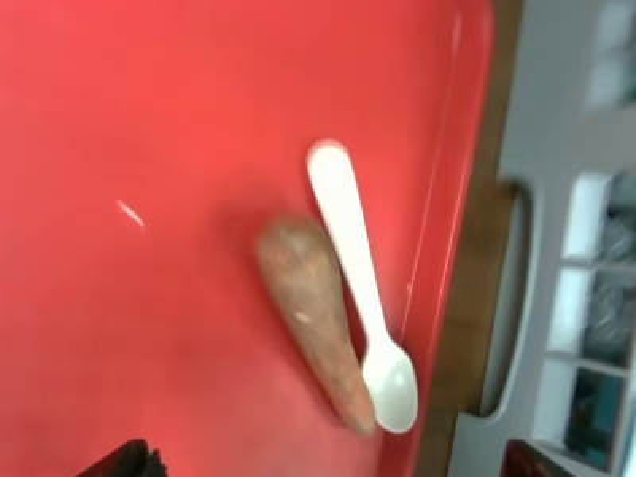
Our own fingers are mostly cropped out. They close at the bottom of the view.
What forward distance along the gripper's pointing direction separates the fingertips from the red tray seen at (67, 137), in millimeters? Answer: 132 millimeters
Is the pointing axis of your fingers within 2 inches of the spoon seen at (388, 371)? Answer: no
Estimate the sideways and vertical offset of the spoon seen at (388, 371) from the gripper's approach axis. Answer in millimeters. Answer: 31 millimeters to the right; 92 millimeters down
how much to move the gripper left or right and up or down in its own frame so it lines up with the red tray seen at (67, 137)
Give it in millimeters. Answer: 101 millimeters to the left; 36 millimeters up
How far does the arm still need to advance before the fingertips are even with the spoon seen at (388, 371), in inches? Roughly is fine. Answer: 6 inches
